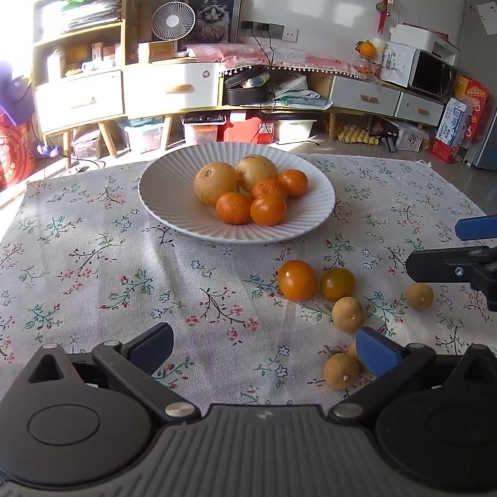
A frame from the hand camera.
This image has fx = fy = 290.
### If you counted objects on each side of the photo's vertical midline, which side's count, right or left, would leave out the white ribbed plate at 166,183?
Right.

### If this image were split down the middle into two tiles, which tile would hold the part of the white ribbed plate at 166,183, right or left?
Left.

